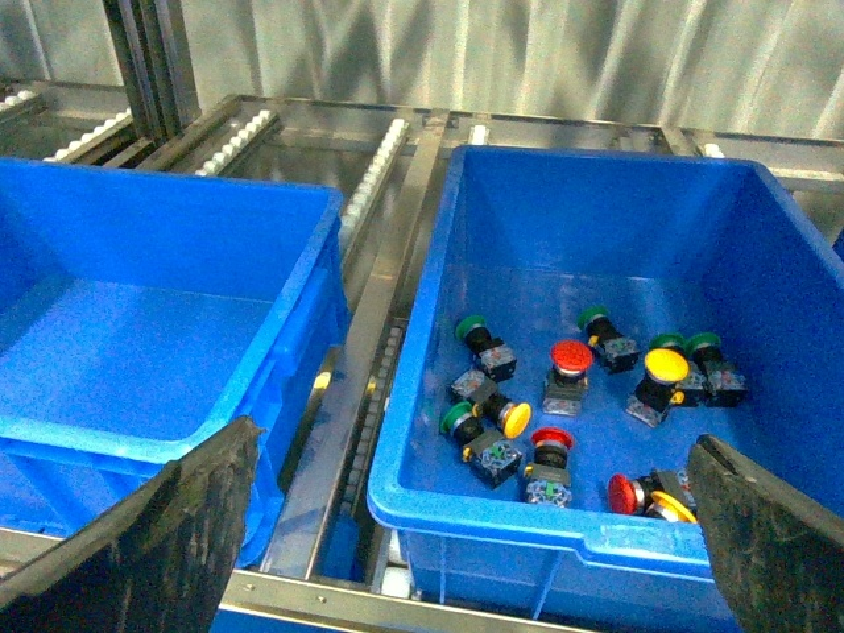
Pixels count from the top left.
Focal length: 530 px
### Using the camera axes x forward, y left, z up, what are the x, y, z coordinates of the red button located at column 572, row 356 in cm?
(53.6, -15.4, -3.5)

